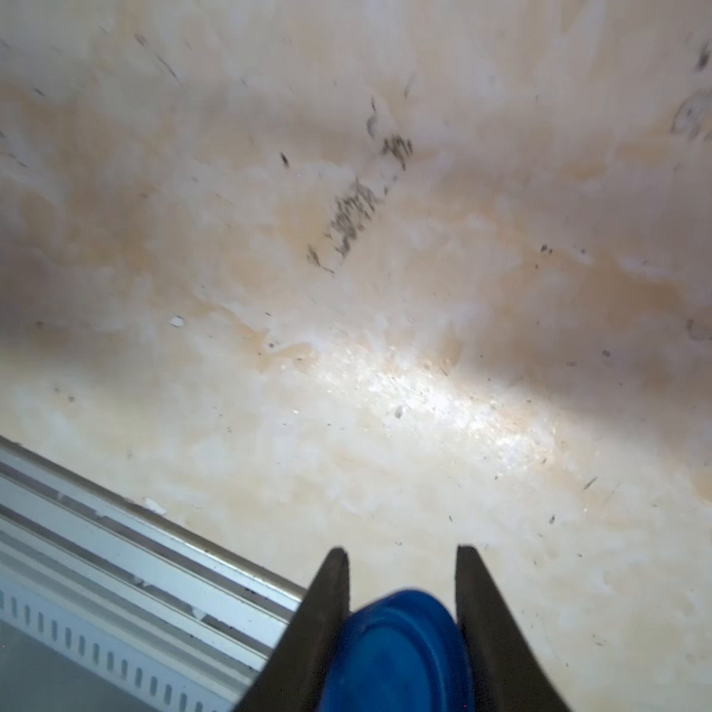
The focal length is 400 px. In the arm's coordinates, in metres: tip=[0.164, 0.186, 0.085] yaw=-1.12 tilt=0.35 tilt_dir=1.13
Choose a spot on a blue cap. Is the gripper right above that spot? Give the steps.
Blue cap: at (396, 653)
Spot straight below the gripper: (406, 577)
Offset right in the image ≈ 0.003 m
Offset up in the image ≈ 0.003 m
Image right, in the arm's axes = (cos(yaw), sin(yaw)) = (cos(-1.12), sin(-1.12)) = (0.436, -0.900)
Image up, in the arm's axes = (-sin(yaw), cos(yaw)) = (0.900, 0.436)
Move = offset right × image right + offset up × image up = 0.003 × (0.436, -0.900) + 0.003 × (0.900, 0.436) = (0.004, -0.001) m
Target = tip + move = (0.164, 0.186) + (0.004, -0.001) = (0.168, 0.185) m
Length of the move = √(0.004² + (-0.001)²) = 0.004 m
Lined up (within 0.02 m)? 0.004 < 0.02, so yes
